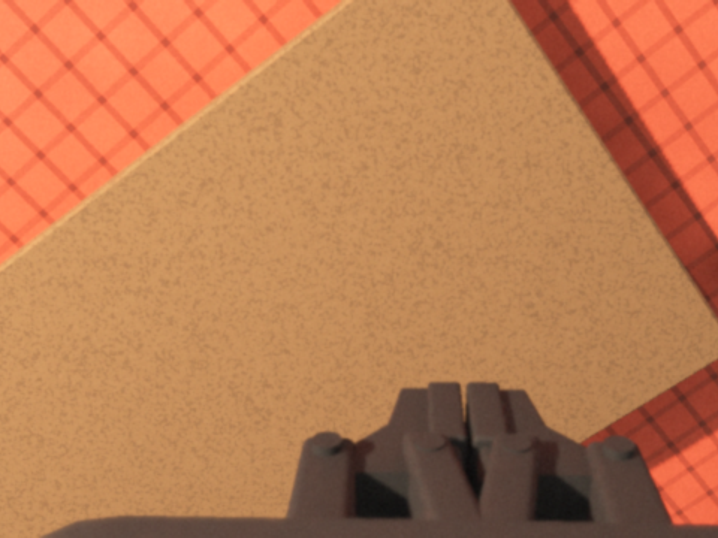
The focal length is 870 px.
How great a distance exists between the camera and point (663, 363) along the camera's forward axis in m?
0.218

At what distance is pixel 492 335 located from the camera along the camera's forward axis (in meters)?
0.216

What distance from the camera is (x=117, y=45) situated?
0.713 ft

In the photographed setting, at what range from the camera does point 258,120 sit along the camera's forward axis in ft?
0.650

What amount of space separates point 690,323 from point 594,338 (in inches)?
0.95

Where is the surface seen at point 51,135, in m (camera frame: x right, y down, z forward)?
(-0.078, -0.034, 0.226)

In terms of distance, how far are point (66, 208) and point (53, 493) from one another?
0.248 feet

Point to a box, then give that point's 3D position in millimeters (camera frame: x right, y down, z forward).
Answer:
[307, 283], at (-12, 3, 212)

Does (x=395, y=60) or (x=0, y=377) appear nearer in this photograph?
(x=395, y=60)

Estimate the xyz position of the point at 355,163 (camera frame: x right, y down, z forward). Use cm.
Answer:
(-0.1, -2.4, 20.1)

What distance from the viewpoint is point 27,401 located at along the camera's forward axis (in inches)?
8.86

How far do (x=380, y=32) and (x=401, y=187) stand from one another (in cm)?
3.5

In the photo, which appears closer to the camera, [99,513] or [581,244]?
[581,244]

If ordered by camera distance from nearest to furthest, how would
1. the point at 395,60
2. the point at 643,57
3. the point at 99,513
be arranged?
the point at 395,60
the point at 643,57
the point at 99,513

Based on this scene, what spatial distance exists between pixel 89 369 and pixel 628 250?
0.136 m

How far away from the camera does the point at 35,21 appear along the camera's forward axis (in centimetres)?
21.6

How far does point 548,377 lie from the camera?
22.0 cm

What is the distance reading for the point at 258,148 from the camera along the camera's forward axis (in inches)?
7.89
